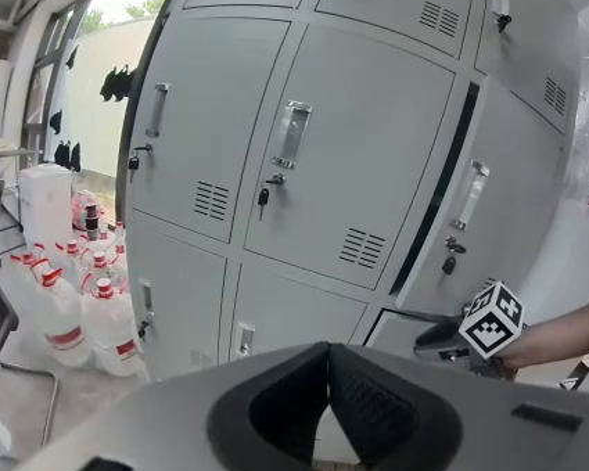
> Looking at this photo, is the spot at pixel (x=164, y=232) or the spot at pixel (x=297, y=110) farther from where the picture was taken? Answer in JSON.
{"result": "spot at pixel (x=164, y=232)"}
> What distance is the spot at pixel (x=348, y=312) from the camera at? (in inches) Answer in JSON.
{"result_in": 15.4}
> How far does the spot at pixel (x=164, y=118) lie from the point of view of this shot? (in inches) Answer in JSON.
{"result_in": 14.2}
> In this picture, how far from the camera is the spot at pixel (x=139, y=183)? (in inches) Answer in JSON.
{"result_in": 16.2}
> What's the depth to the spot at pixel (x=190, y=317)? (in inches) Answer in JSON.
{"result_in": 19.0}
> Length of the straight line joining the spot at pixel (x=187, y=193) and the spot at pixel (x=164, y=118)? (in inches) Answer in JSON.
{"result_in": 6.3}
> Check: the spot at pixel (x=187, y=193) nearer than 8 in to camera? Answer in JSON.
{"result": false}
